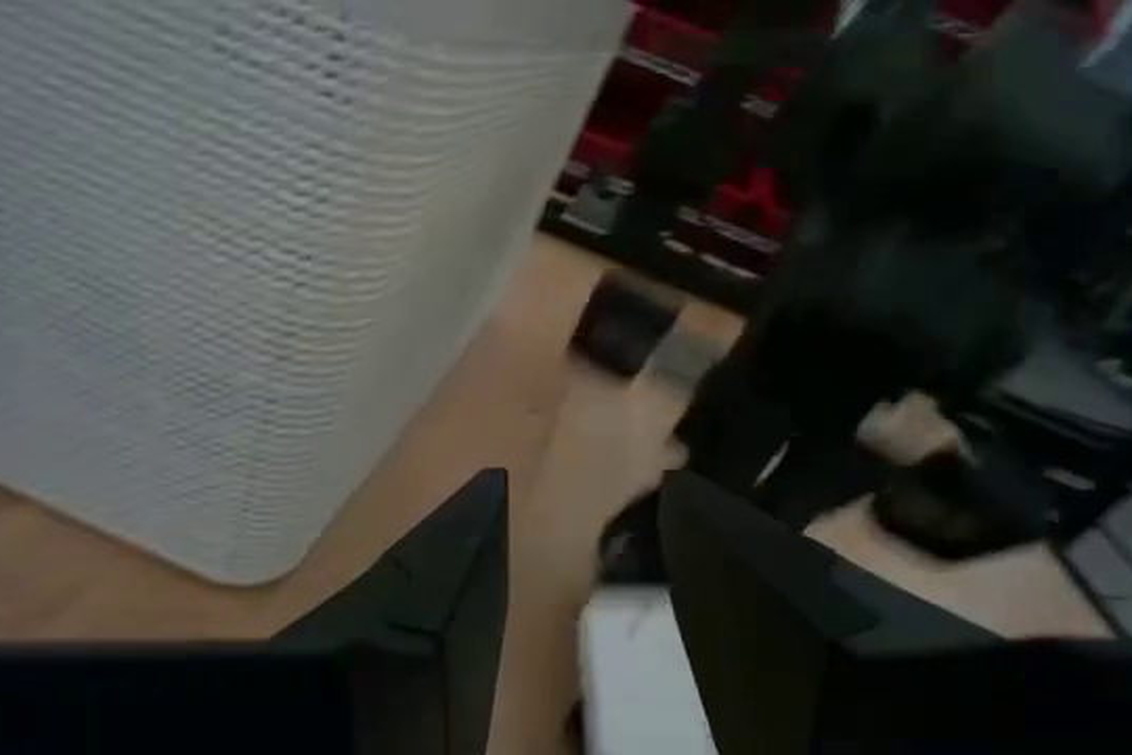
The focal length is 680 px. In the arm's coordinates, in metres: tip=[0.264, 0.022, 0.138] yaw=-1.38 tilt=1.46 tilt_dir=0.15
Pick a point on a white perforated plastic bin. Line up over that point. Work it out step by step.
White perforated plastic bin: at (198, 196)
Spot straight below the gripper: below the image
Error right in the image ≈ -0.098 m
Error up in the image ≈ 0.082 m
Image right, in the arm's axes = (cos(yaw), sin(yaw)) = (cos(-1.38), sin(-1.38)) = (0.190, -0.982)
Image up, in the arm's axes = (-sin(yaw), cos(yaw)) = (0.982, 0.190)
Move = error right × image right + error up × image up = -0.098 × (0.190, -0.982) + 0.082 × (0.982, 0.190) = (0.062, 0.112) m
Target = tip + move = (0.264, 0.022) + (0.062, 0.112) = (0.326, 0.134) m
Distance to move = √(0.062² + 0.112²) = 0.128 m
Lined up already (within 0.02 m)? 0.128 ≥ 0.02, so no
